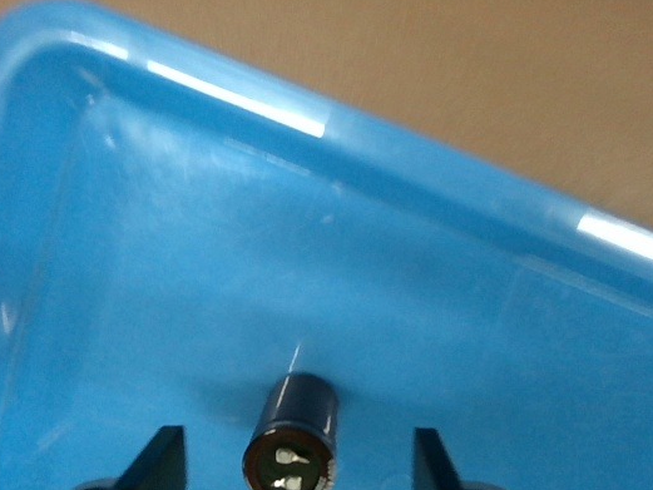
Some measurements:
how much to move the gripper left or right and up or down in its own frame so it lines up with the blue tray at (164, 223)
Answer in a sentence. Aligning the claw with the blue tray at (164, 223) in the tool frame takes 5.3 centimetres left and 8.2 centimetres up.
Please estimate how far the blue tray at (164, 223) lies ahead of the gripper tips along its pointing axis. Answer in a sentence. Counting only the direction the gripper points, the blue tray at (164, 223) is ahead of the jaw tips by 3.1 centimetres.
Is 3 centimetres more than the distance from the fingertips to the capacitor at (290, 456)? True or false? true
